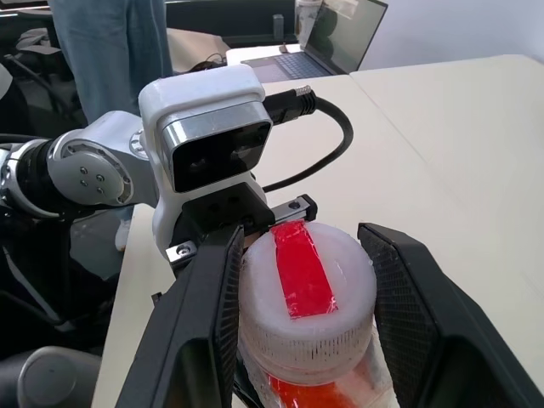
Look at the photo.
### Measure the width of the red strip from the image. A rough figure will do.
1cm

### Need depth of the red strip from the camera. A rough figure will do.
8cm

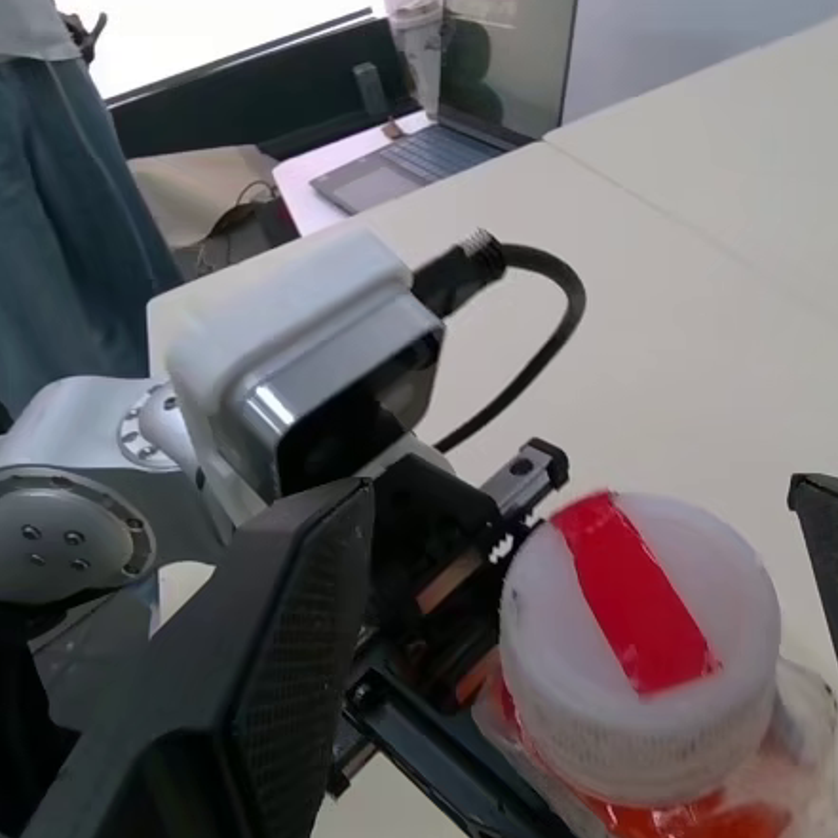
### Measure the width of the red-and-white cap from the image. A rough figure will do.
4cm

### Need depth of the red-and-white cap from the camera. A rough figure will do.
10cm

